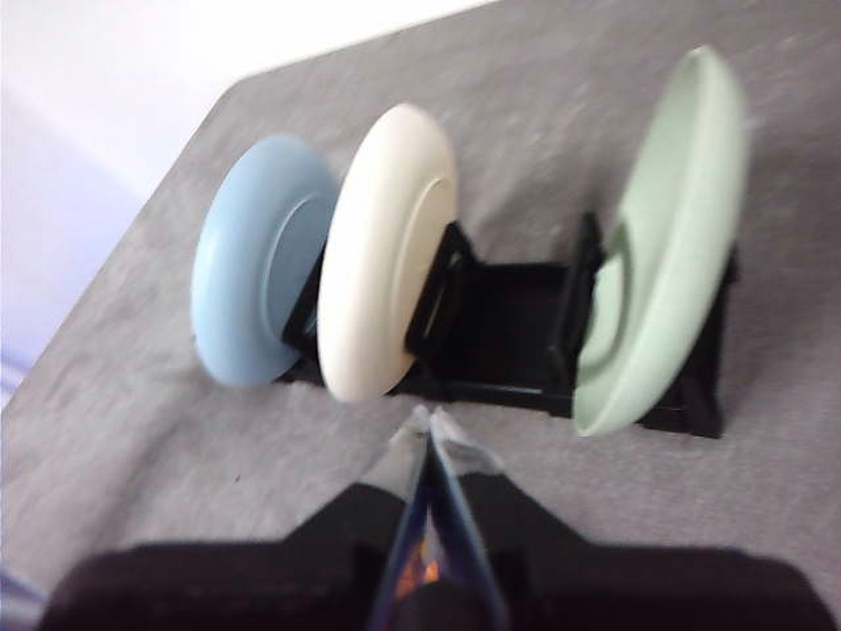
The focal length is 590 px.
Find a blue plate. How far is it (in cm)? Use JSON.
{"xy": [267, 224], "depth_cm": 40.5}
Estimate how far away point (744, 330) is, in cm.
35.6
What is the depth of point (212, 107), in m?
1.08
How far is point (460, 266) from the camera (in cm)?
46.0
